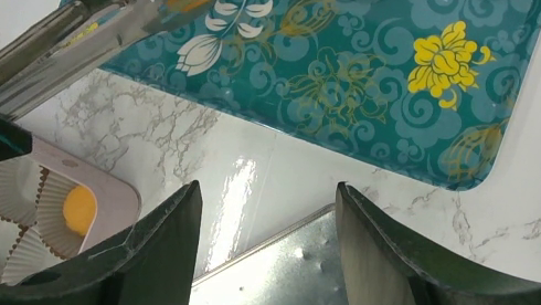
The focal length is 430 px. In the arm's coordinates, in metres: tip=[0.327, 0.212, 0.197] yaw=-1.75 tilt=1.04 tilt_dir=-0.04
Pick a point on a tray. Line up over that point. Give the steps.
Tray: at (326, 65)
Spot straight below the gripper: (327, 200)
Offset right in the image ≈ 0.004 m
Offset up in the image ≈ 0.102 m
Image right, in the arm's axes = (cos(yaw), sin(yaw)) = (cos(-1.75), sin(-1.75)) = (-0.178, -0.984)
Image up, in the arm's axes = (-sin(yaw), cos(yaw)) = (0.984, -0.178)
Move = offset right × image right + offset up × image up = 0.004 × (-0.178, -0.984) + 0.102 × (0.984, -0.178) = (0.100, -0.022) m
Goal = tip + move = (0.327, 0.212) + (0.100, -0.022) = (0.427, 0.190) m
Distance to move = √(0.100² + (-0.022)²) = 0.102 m
Lined up before the move (within 0.02 m)? 0.102 ≥ 0.02, so no
